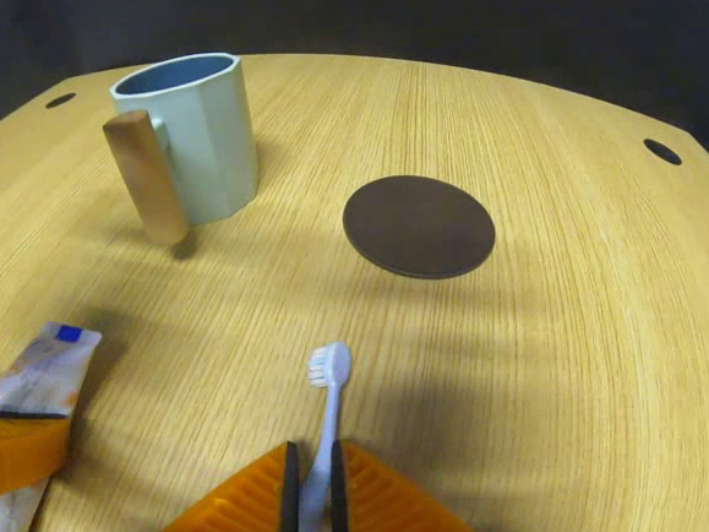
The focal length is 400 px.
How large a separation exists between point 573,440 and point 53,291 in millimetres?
281

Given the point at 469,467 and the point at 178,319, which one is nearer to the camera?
the point at 469,467

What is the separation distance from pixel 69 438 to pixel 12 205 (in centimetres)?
24.7

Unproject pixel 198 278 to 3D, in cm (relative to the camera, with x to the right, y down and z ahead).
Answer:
(-7.8, 0.7, 18.6)

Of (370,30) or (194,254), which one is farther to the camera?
(370,30)

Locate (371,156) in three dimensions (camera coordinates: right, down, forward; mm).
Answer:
(13, -87, 264)

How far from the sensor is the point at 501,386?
0.15 m

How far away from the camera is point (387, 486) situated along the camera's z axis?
10.4cm

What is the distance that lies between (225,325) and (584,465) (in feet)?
0.58

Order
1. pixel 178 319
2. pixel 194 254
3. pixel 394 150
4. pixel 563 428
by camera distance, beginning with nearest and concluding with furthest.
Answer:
1. pixel 563 428
2. pixel 178 319
3. pixel 194 254
4. pixel 394 150

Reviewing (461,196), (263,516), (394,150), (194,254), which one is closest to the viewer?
(263,516)

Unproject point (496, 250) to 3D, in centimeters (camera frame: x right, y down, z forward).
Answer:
(7.8, -1.0, 20.4)

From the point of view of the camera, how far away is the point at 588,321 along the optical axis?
0.568 ft

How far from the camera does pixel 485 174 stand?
0.834ft

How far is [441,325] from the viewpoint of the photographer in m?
0.17

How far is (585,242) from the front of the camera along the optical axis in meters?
0.21

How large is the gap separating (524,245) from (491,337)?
73 mm

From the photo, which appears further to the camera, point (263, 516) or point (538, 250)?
point (538, 250)

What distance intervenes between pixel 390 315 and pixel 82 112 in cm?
45.3

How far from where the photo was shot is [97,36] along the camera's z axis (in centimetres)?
42.5

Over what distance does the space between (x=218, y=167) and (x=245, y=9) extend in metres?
0.39

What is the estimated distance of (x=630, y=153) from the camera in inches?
11.94

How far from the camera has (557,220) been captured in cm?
22.5
